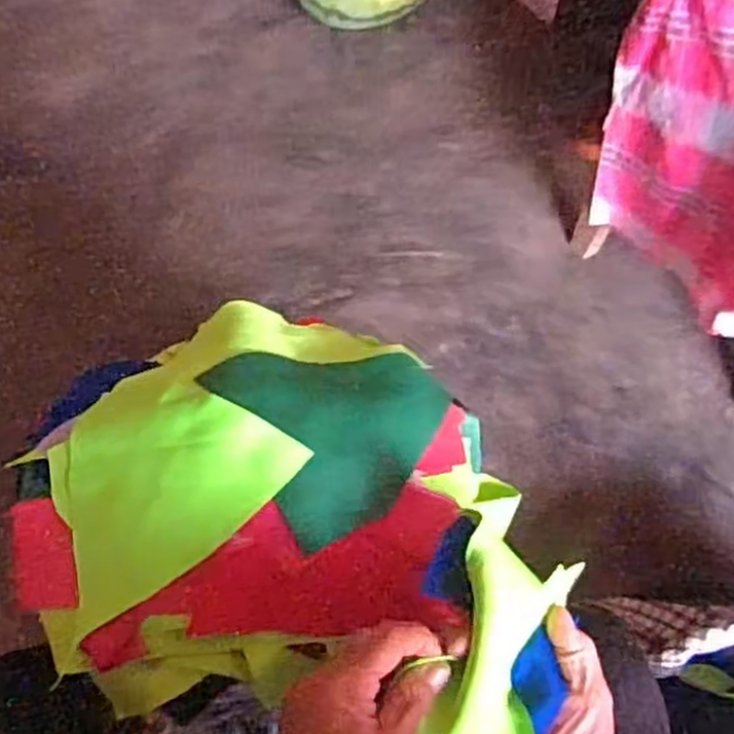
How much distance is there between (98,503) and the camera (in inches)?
21.03

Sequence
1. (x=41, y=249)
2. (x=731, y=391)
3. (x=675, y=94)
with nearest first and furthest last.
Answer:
(x=675, y=94) < (x=731, y=391) < (x=41, y=249)

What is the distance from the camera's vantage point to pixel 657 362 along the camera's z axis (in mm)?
1169

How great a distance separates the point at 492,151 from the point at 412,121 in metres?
0.140

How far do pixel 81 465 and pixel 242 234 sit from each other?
2.541 feet

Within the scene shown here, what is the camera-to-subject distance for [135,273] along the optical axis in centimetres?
124.4

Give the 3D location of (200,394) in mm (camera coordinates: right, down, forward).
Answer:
(-113, 20, 552)

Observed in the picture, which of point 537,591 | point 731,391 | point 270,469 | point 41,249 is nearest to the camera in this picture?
point 537,591

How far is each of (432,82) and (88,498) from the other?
1048mm

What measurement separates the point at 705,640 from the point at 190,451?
20.94 inches

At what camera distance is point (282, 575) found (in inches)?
20.05

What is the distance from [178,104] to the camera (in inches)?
55.26

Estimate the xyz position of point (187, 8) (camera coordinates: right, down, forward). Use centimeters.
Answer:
(-31.6, -59.8, 152.0)

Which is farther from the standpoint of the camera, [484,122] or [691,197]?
[484,122]

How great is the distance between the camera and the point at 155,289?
1.237m

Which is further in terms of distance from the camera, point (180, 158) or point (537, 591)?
point (180, 158)

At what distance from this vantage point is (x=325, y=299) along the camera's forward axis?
1172mm

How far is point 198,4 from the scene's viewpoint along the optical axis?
152.3 centimetres

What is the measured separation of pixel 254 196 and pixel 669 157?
0.587m

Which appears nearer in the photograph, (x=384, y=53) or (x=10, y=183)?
(x=10, y=183)

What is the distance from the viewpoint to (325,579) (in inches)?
20.24

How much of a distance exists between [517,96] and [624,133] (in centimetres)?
33.4

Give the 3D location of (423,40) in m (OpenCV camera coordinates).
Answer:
(0.080, -0.503, 1.443)
